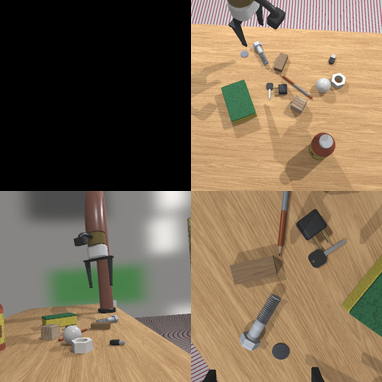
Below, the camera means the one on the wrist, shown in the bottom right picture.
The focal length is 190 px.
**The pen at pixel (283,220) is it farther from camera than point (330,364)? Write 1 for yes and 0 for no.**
0

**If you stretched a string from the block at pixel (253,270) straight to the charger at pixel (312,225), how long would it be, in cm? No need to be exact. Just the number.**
9

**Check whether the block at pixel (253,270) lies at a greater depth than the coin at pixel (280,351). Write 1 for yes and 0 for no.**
0

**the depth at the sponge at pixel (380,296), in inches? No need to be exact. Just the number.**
9

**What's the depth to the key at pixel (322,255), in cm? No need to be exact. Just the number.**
25

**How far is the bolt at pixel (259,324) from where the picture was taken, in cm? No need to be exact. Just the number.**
25

